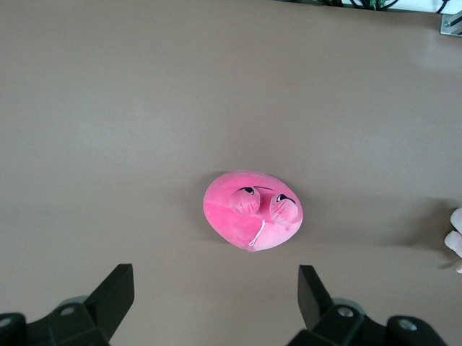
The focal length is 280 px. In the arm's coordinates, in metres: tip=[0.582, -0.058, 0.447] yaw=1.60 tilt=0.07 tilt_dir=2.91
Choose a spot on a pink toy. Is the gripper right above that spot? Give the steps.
Pink toy: pixel (253, 209)
Where the gripper would land: (224, 208)
Gap right in the image ≈ 0.044 m
Gap up in the image ≈ 0.007 m
Image right, in the arm's axes = (cos(yaw), sin(yaw)) = (cos(1.60), sin(1.60)) = (-0.029, 1.000)
Image up, in the arm's axes = (-sin(yaw), cos(yaw)) = (-1.000, -0.029)
Move = gap right × image right + gap up × image up = 0.044 × (-0.029, 1.000) + 0.007 × (-1.000, -0.029) = (-0.008, 0.044) m
New position = tip + move = (0.582, -0.058) + (-0.008, 0.044) = (0.574, -0.014) m
Distance to move = √((-0.008)² + 0.044²) = 0.045 m
Lined up (within 0.02 m)? 0.045 ≥ 0.02, so no
